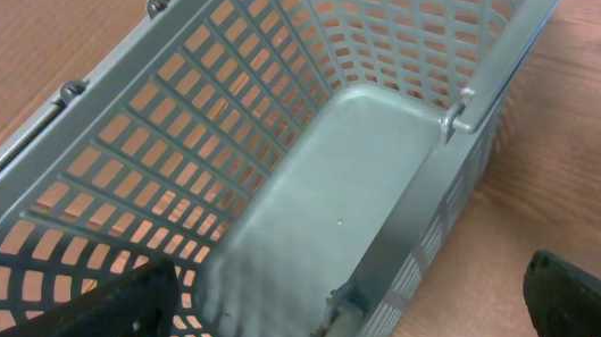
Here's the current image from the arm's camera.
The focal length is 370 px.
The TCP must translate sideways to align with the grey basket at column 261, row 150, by 11.1 cm left.
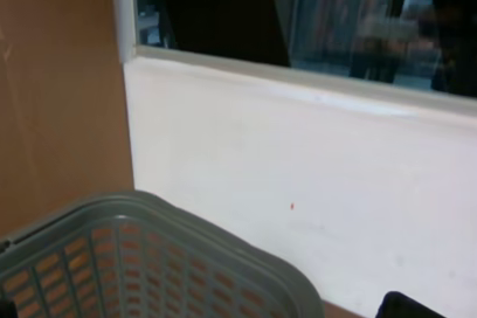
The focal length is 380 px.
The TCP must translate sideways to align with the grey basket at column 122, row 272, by 9.7 cm left.
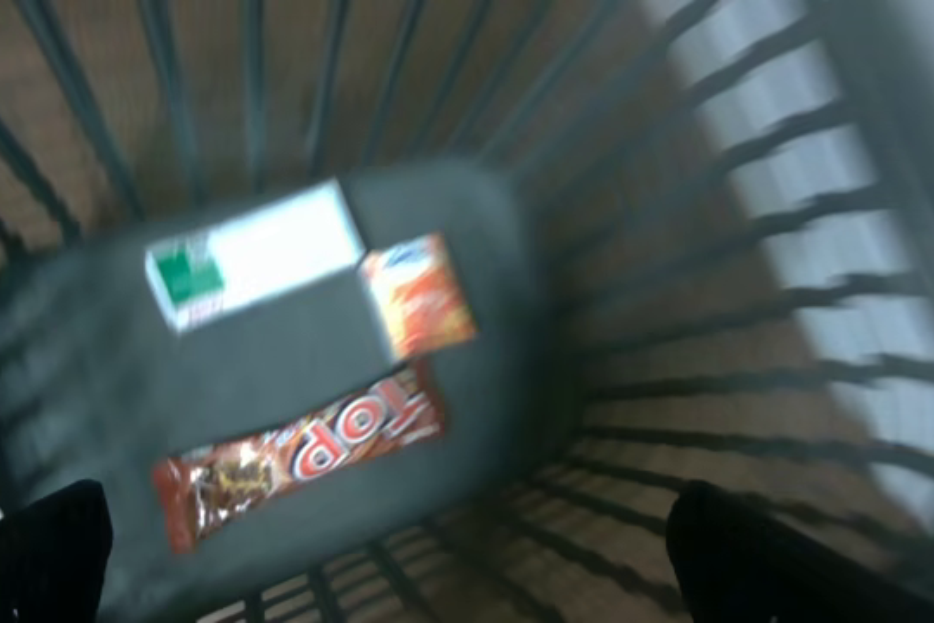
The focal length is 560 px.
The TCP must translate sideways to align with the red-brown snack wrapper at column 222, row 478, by 10.1 cm left.
